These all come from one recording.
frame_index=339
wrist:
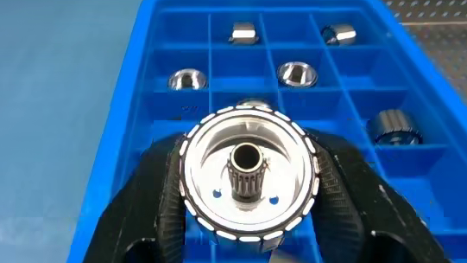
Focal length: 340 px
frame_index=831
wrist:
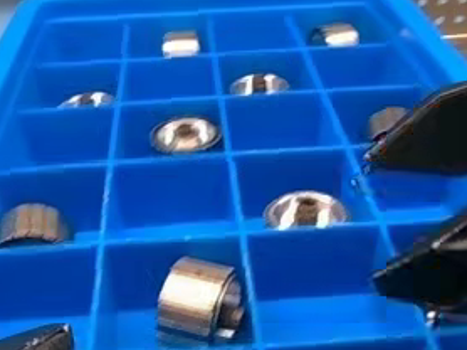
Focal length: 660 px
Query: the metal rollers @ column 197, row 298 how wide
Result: 3.0 centimeters
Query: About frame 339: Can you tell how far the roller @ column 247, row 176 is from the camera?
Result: 7.6 centimeters
